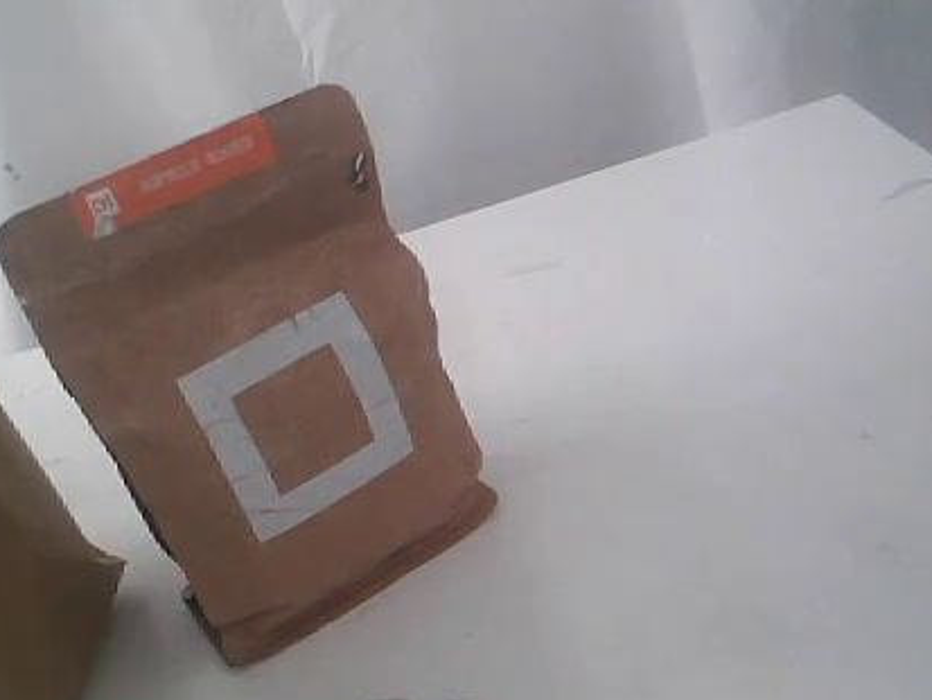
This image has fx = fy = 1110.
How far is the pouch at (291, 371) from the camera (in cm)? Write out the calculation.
Physical span ≈ 12.7 cm
Opposite edges: (109, 449), (433, 312)
Span in pixels = √((433 - 109)² + (449 - 312)²) = 352 px
Distance = focal length · physical span / span in pixels = 1110 · 12.7 / 352 = 40.0 cm
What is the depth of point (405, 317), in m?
0.405
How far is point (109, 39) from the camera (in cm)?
76.2
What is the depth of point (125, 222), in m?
0.356
